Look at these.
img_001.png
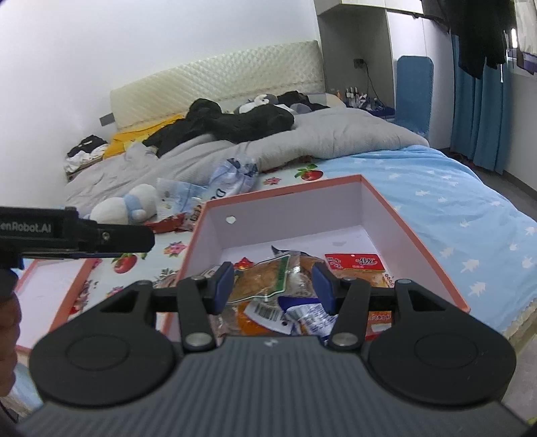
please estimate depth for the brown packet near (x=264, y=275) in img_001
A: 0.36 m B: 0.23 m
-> A: 0.36 m
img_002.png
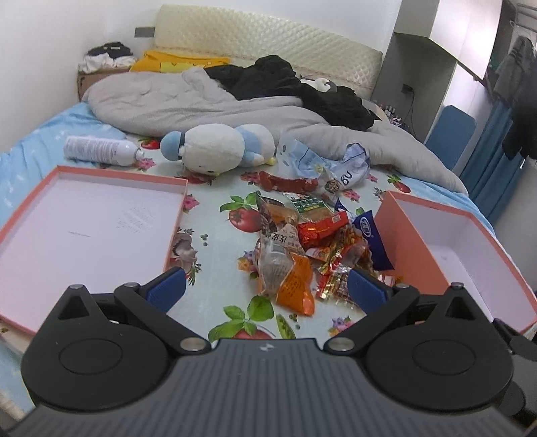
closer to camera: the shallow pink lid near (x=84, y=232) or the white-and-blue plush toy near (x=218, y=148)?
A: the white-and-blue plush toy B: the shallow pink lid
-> B: the shallow pink lid
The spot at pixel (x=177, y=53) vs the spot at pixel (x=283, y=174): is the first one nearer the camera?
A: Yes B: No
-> B: No
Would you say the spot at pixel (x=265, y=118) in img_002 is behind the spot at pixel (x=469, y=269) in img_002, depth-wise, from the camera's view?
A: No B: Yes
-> B: Yes
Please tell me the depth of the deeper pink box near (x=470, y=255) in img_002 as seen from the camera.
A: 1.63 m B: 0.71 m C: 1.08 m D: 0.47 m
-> D: 0.47 m
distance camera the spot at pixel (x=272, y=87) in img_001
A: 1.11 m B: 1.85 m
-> B: 1.85 m
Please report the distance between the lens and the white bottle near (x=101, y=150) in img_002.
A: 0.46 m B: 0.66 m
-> A: 0.46 m
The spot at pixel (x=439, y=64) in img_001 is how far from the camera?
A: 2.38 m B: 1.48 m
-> B: 1.48 m
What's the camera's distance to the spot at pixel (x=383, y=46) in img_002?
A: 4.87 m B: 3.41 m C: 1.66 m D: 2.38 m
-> C: 1.66 m
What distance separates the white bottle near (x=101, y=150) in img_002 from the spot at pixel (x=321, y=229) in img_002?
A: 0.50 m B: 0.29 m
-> A: 0.50 m
